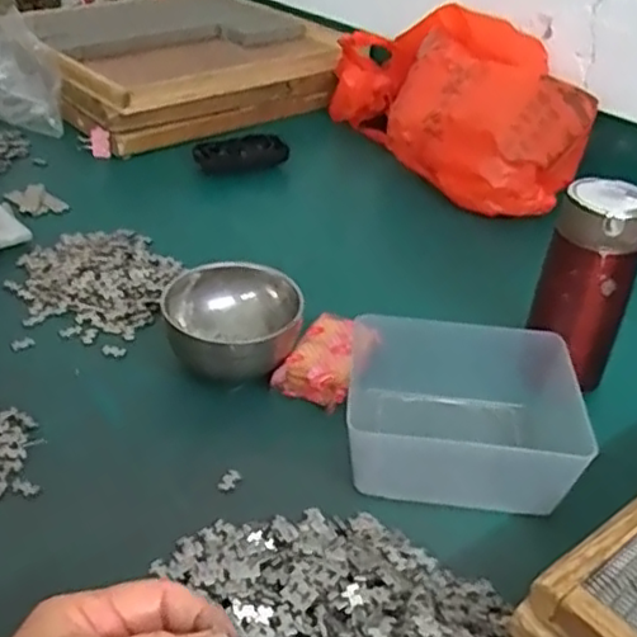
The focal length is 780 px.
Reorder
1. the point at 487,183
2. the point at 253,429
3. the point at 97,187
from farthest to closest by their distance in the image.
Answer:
1. the point at 97,187
2. the point at 487,183
3. the point at 253,429

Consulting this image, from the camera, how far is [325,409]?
0.597 metres

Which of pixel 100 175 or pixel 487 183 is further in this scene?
pixel 100 175

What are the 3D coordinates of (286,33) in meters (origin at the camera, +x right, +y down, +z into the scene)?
(-0.051, -0.447, 1.210)

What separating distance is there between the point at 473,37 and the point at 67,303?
578 mm

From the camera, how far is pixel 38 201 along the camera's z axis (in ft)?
2.692

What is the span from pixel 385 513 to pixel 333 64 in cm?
75.1

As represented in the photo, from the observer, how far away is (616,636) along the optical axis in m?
0.363

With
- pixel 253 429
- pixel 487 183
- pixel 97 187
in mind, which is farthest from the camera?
pixel 97 187

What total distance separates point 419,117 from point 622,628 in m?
0.617

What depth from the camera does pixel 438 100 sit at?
850mm

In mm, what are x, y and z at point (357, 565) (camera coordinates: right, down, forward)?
(22, 144, 462)

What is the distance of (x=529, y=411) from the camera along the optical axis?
59.5cm

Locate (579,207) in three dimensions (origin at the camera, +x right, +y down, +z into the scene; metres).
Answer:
(0.183, -0.078, 0.557)

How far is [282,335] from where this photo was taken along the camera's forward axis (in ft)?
1.901

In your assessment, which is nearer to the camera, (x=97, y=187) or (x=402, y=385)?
(x=402, y=385)

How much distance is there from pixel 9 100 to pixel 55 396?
0.604m

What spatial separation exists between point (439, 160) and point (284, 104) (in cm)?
29.1

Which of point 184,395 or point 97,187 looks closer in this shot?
point 184,395

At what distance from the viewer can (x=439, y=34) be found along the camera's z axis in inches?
36.89

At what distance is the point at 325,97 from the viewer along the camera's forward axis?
1079 millimetres

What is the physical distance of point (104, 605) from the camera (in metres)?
0.321

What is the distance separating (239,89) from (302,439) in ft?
1.906
